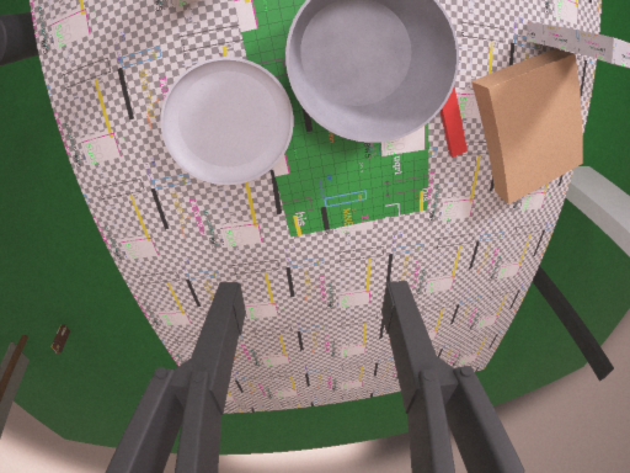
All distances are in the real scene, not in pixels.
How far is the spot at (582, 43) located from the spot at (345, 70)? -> 35 centimeters
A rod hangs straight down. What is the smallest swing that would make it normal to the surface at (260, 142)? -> 0 degrees
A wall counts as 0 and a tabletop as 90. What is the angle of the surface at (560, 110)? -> 90 degrees
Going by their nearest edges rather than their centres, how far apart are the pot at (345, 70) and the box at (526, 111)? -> 9 centimeters
